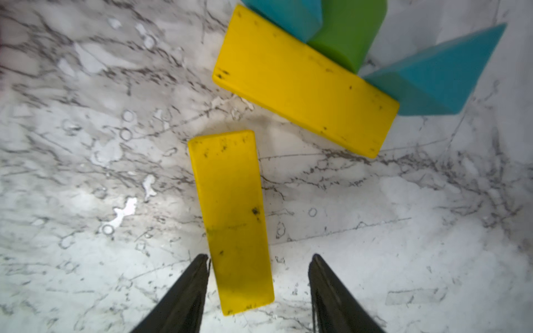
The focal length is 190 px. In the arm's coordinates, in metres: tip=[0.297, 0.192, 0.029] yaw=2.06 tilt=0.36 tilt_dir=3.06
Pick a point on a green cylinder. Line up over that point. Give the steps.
Green cylinder: pixel (352, 19)
Spot straight below the gripper: (261, 267)
Error right in the image: about 0.039 m
Error up in the image: about 0.110 m
Image right, in the arm's axes = (cos(yaw), sin(yaw)) = (cos(2.06), sin(2.06)) = (-0.470, 0.883)
Image up, in the arm's axes = (-sin(yaw), cos(yaw)) = (-0.883, -0.470)
Move = error right * image right + error up * image up = 0.039 * (-0.470, 0.883) + 0.110 * (-0.883, -0.470) = (-0.115, -0.017) m
Goal = tip + move = (0.297, 0.192) + (-0.115, -0.017) = (0.182, 0.175) m
Length of the move = sqrt((-0.115)^2 + (-0.017)^2) = 0.116 m
Lined up before the move (within 0.02 m)? 0.116 >= 0.02, so no
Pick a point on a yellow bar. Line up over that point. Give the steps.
Yellow bar: pixel (223, 154)
Spot straight below the gripper: (261, 267)
Error right in the image: about -0.018 m
Error up in the image: about 0.055 m
Image right, in the arm's axes = (cos(yaw), sin(yaw)) = (cos(2.06), sin(2.06)) = (-0.470, 0.883)
Image up, in the arm's axes = (-sin(yaw), cos(yaw)) = (-0.883, -0.470)
Move = error right * image right + error up * image up = -0.018 * (-0.470, 0.883) + 0.055 * (-0.883, -0.470) = (-0.040, -0.042) m
Goal = tip + move = (0.297, 0.192) + (-0.040, -0.042) = (0.257, 0.150) m
Length of the move = sqrt((-0.040)^2 + (-0.042)^2) = 0.058 m
Lined up before the move (within 0.02 m)? 0.058 >= 0.02, so no
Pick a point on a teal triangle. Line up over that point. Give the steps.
Teal triangle: pixel (432, 81)
Spot straight below the gripper: (261, 267)
Error right in the image: about 0.070 m
Error up in the image: about 0.084 m
Image right, in the arm's axes = (cos(yaw), sin(yaw)) = (cos(2.06), sin(2.06)) = (-0.470, 0.883)
Image up, in the arm's axes = (-sin(yaw), cos(yaw)) = (-0.883, -0.470)
Move = error right * image right + error up * image up = 0.070 * (-0.470, 0.883) + 0.084 * (-0.883, -0.470) = (-0.107, 0.022) m
Goal = tip + move = (0.297, 0.192) + (-0.107, 0.022) = (0.190, 0.214) m
Length of the move = sqrt((-0.107)^2 + 0.022^2) = 0.109 m
Lined up before the move (within 0.02 m)? 0.109 >= 0.02, so no
